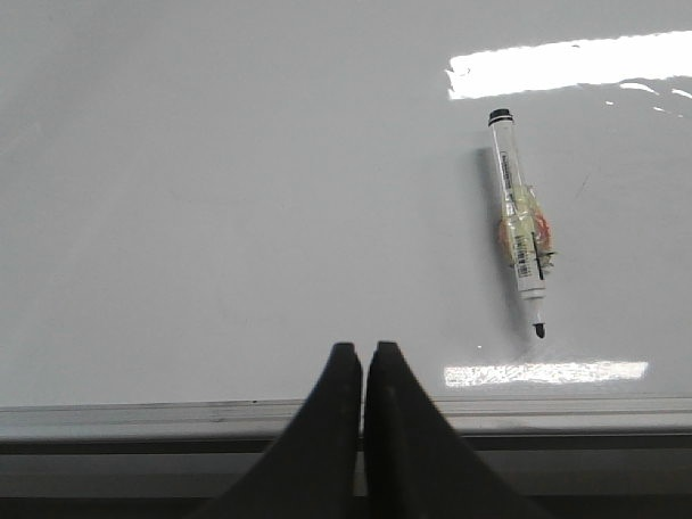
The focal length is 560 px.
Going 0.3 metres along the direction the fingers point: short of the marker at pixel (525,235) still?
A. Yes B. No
B. No
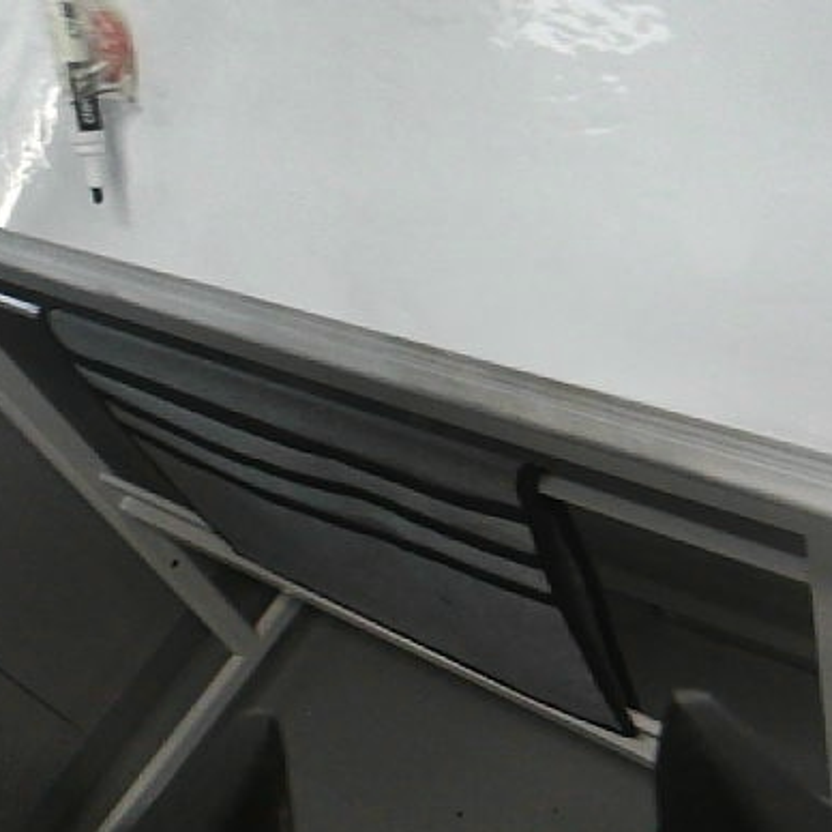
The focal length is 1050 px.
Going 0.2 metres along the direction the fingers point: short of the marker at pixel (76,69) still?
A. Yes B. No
A. Yes
